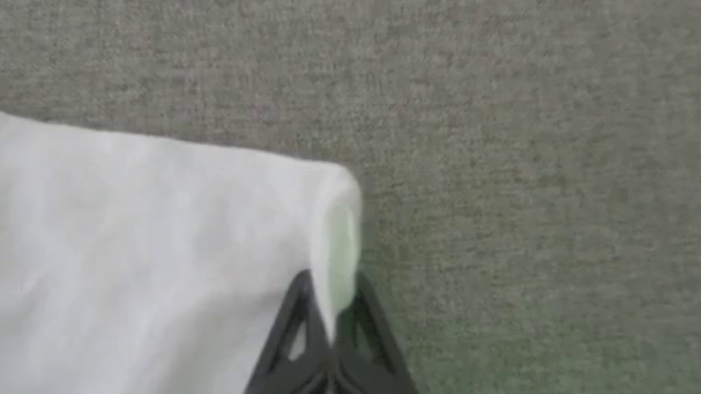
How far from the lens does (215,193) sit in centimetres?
10.2

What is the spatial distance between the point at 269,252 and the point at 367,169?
26mm

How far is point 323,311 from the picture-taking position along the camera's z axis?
8.7 cm

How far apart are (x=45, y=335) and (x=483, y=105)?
0.301ft

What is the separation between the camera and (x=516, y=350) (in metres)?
0.10

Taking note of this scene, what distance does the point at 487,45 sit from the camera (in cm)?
12.1

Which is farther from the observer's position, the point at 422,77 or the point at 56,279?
the point at 422,77

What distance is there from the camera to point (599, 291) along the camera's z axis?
4.20 inches

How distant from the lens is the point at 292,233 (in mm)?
99

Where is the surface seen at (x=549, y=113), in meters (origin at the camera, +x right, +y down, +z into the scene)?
(0.040, -0.017, 0.117)

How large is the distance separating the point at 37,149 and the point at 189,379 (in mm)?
52

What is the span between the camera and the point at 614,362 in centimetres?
10.3

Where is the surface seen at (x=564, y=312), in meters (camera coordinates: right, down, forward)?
(0.039, 0.021, 0.105)

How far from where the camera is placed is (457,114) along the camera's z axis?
116mm

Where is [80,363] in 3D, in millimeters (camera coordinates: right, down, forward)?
(-45, 28, 93)

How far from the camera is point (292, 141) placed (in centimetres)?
11.2

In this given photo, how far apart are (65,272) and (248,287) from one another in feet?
0.11

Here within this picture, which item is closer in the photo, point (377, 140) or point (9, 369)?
point (9, 369)

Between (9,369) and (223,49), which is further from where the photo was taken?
(223,49)

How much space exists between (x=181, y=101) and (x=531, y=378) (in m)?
0.09

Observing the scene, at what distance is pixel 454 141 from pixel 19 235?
0.272 feet
